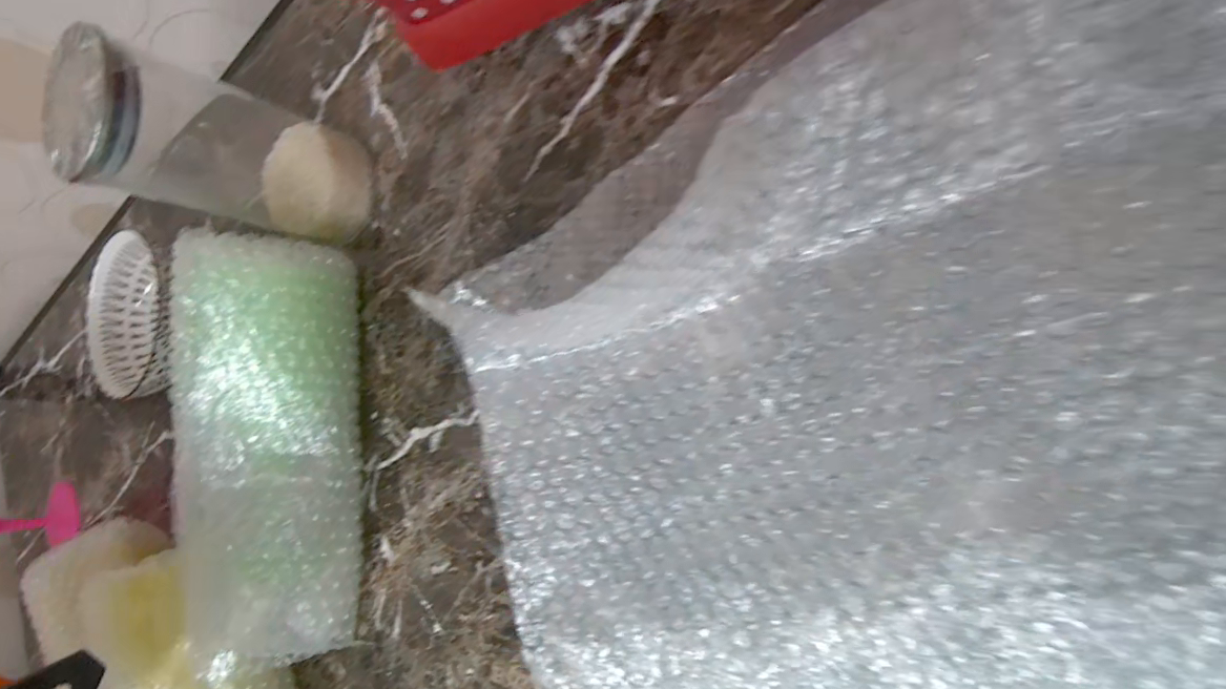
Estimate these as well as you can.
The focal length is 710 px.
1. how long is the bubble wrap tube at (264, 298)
~22.0 cm
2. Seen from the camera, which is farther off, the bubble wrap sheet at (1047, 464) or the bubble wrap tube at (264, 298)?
the bubble wrap tube
